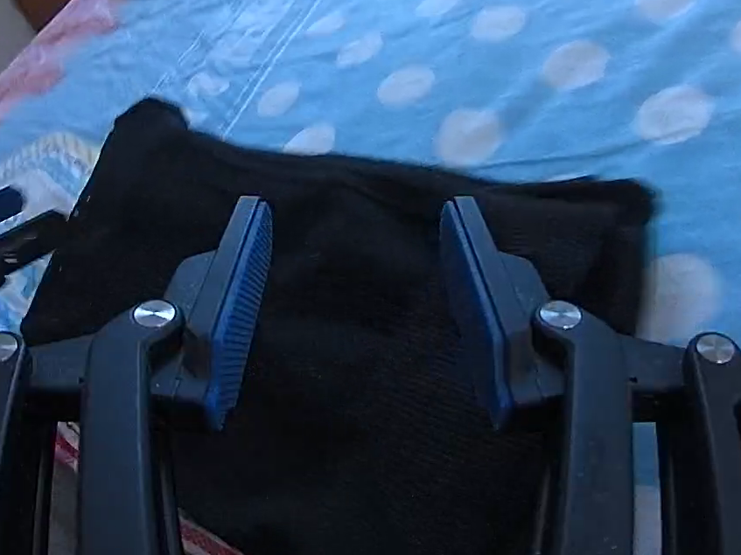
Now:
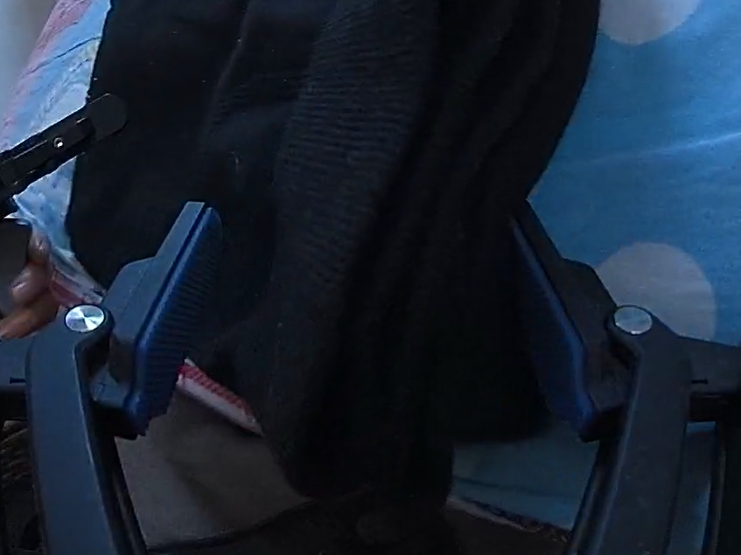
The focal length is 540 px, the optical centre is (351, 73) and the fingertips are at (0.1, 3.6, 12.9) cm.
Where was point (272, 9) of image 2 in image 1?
[359, 243]
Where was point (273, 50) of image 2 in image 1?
[353, 280]
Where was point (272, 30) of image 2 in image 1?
[356, 262]
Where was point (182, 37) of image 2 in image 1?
[212, 212]
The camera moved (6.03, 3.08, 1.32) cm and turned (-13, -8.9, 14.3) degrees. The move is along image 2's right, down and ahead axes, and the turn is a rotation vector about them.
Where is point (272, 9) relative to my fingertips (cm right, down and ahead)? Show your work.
In image 1: (359, 243)
Lens distortion: small
Corrected for the turn = (359, 243) rotated by (13, 8.9, -14.3) degrees = (467, 101)
Parallax in x = 467 - 272 = 195 px
Pixels from centre = 467 - 351 = 116 px
Depth = (focal length * move right - pixels from centre * move ahead) / parallax = (540 * 6.03 - 116 * 1.32) / 195 = (3256.2 - 153.12) / 195 = 3103.08 / 195 = 15.9 cm
Right of the camera = (x - centre x) * depth / focal length = (272 - 351) * 15.9 / 540 = -2.3 cm
Down from the camera = (y - centre y) * depth / focal length = (9 - 73) * 15.9 / 540 = -1.9 cm
Offset = (right, down, depth) - fingertips = (-2.3, -1.9, 15.9) - (0.1, 3.6, 12.9) = (-2.4, -5.5, 3.0) cm
Between the fingers? no
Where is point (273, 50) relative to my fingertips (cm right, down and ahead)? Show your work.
In image 1: (353, 280)
Lens distortion: small
Corrected for the turn = (353, 280) rotated by (13, 8.9, -14.3) degrees = (469, 135)
Parallax in x = 469 - 273 = 196 px
Pixels from centre = 469 - 351 = 118 px
Depth = (focal length * move right - pixels from centre * move ahead) / parallax = (540 * 6.03 - 118 * 1.32) / 196 = (3256.2 - 155.76) / 196 = 3100.44 / 196 = 15.8 cm
Right of the camera = (x - centre x) * depth / focal length = (273 - 351) * 15.8 / 540 = -2.3 cm
Down from the camera = (y - centre y) * depth / focal length = (50 - 73) * 15.8 / 540 = -0.7 cm
Offset = (right, down, depth) - fingertips = (-2.3, -0.7, 15.8) - (0.1, 3.6, 12.9) = (-2.4, -4.3, 2.9) cm
Between the fingers? no
